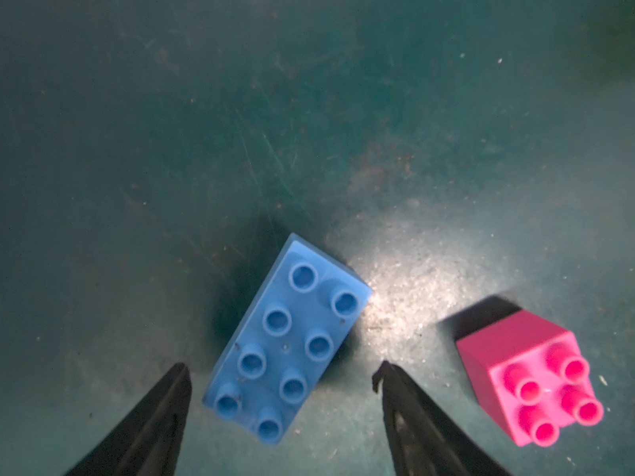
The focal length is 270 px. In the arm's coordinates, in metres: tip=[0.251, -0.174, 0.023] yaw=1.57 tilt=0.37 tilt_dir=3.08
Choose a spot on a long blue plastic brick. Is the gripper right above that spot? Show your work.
Long blue plastic brick: at (287, 338)
Where the gripper would land: (285, 383)
Gap right in the picture ≈ 0.000 m
Gap up in the picture ≈ 0.020 m
Picture right, in the arm's axes = (cos(yaw), sin(yaw)) = (cos(1.57), sin(1.57)) = (0.001, 1.000)
Picture up, in the arm's axes = (-sin(yaw), cos(yaw)) = (-1.000, 0.001)
Move = gap right × picture right + gap up × picture up = 0.000 × (0.001, 1.000) + 0.020 × (-1.000, 0.001) = (-0.020, 0.000) m
Target = tip + move = (0.251, -0.174) + (-0.020, 0.000) = (0.231, -0.174) m
Distance to move = √((-0.020)² + 0.000²) = 0.02000 m
Lined up (within 0.02 m)? 0.02000 ≥ 0.02, so no
